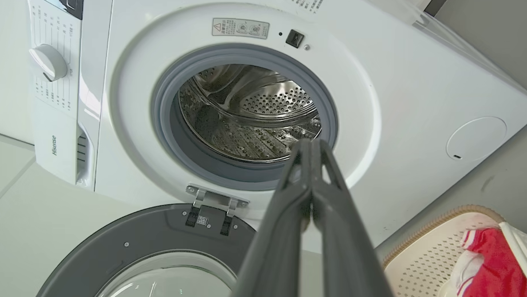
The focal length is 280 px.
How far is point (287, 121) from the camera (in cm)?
96.5
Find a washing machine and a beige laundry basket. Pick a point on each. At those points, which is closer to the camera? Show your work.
Washing machine: pixel (224, 49), depth ≈ 43.2 cm
Beige laundry basket: pixel (419, 262), depth ≈ 55.1 cm
Comparison: 43.2 < 55.1
Closer to the camera: washing machine
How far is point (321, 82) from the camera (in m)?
0.47
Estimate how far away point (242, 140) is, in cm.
90.9
